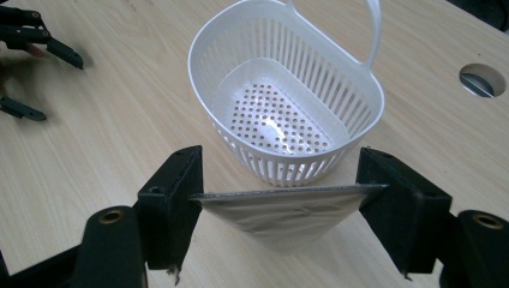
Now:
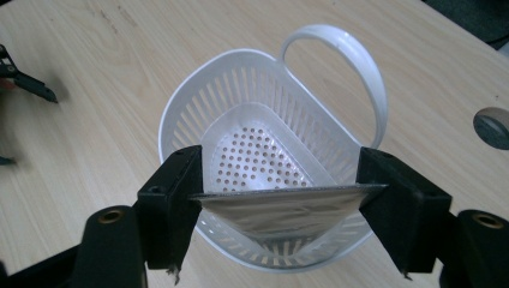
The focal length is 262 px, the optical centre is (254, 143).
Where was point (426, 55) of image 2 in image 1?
[415, 23]
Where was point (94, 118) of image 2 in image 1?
[117, 80]
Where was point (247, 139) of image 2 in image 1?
[258, 94]
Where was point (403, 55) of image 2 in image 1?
[395, 23]
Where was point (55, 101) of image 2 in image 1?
[81, 67]
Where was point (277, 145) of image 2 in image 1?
[286, 98]
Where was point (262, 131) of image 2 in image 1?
[271, 86]
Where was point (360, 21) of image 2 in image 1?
out of view
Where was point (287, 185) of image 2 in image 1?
[295, 130]
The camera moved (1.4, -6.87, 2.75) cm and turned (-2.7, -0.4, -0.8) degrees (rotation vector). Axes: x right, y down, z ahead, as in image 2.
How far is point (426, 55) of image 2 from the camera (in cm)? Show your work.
In image 1: (415, 23)
Lens distortion: small
Corrected for the turn = (415, 23) rotated by (2.7, 0.4, 0.8) degrees = (423, 10)
Shift in y = 10 − 55 = -45 px
Pixels from centre = 10 − 143 = -133 px
Depth = (focal length × move down − pixels from centre × move ahead) ÷ shift = (262 × (-6.87) − (-133) × 2.75) ÷ (-45) = (-1799.94 − (-365.75)) ÷ (-45) = -1434.19 ÷ (-45) = 31.9 cm
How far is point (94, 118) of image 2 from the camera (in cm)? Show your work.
In image 1: (117, 80)
Lens distortion: small
Corrected for the turn = (117, 80) rotated by (2.7, 0.4, 0.8) degrees = (119, 65)
Shift in y = 65 − 118 = -53 px
Pixels from centre = 65 − 143 = -78 px
Depth = (focal length × move down − pixels from centre × move ahead) ÷ shift = (262 × (-6.87) − (-78) × 2.75) ÷ (-53) = (-1799.94 − (-214.5)) ÷ (-53) = -1585.44 ÷ (-53) = 29.9 cm
